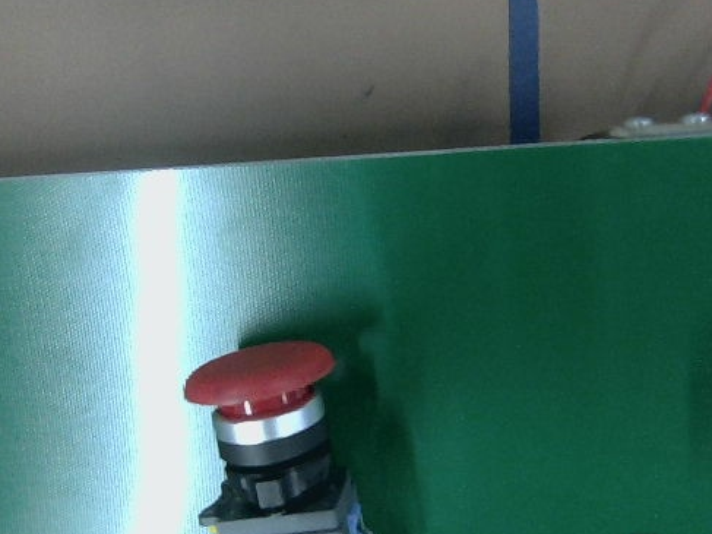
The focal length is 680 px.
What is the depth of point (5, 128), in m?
0.264
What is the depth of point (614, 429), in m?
0.186
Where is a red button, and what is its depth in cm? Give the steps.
Pixel: (253, 382)
Opposite edges: (185, 396), (332, 366)
Size in pixels = √((332 - 185)² + (396 - 366)²) = 150 px
True size ≈ 3.7 cm
Depth = focal length · true size / size in pixels = 680 · 3.7 / 150 = 16.8 cm
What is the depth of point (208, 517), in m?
0.169
